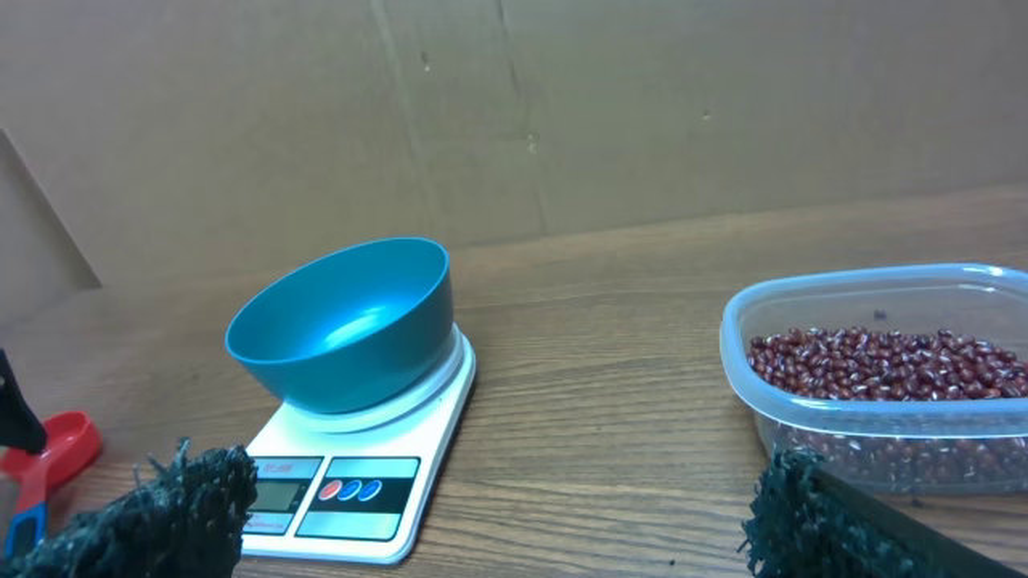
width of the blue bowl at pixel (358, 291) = 0.140 meters
